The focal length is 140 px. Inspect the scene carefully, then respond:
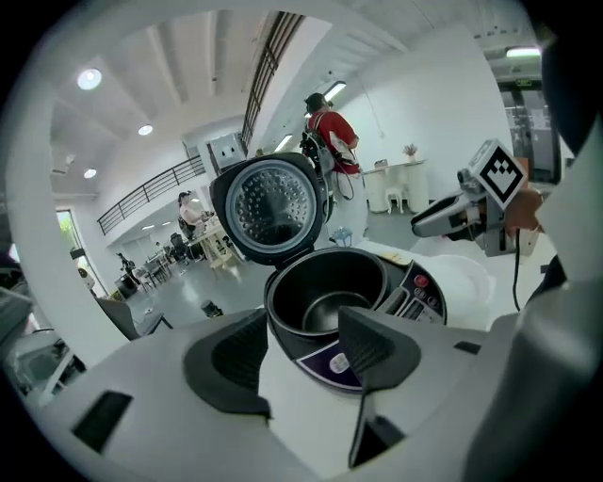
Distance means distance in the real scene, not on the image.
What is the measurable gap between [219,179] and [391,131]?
2777mm

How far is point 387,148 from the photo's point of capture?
1.987 m

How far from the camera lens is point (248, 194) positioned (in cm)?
30.8

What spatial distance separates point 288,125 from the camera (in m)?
3.129

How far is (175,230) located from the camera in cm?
421.4

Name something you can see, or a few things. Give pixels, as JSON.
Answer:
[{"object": "white round steamer tray", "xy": [464, 281]}]

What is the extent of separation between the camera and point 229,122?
4.258 m

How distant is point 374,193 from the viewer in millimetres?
2211

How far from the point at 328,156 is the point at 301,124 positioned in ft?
10.579

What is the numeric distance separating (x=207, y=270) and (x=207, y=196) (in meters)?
3.241

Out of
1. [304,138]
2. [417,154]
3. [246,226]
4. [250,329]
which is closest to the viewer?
[250,329]

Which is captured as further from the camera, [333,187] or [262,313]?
[333,187]

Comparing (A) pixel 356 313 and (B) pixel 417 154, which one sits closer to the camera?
(A) pixel 356 313

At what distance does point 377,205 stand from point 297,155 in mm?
2398

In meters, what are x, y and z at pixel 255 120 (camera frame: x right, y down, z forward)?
(-1.196, -3.127, 2.951)

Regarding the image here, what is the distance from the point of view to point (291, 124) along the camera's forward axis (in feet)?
10.267

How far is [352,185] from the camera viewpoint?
1215mm

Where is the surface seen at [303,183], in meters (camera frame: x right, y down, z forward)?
(0.005, -0.149, 0.357)
